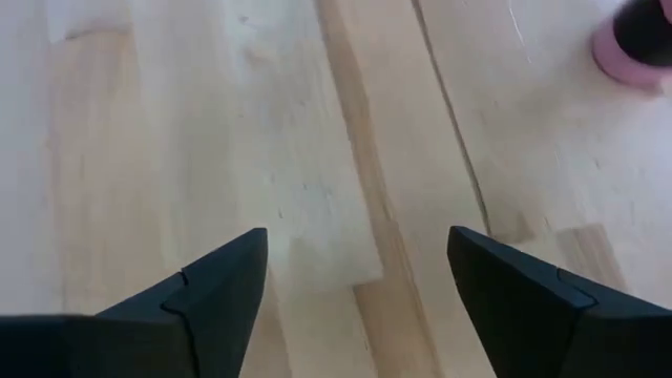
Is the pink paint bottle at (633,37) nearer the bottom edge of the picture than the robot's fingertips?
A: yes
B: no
B
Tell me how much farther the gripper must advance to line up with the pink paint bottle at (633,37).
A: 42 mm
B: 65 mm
A
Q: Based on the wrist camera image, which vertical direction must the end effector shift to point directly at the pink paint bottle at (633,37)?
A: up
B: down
A
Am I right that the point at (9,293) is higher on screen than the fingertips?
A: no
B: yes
A
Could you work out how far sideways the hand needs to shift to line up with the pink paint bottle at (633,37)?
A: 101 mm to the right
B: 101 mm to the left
A
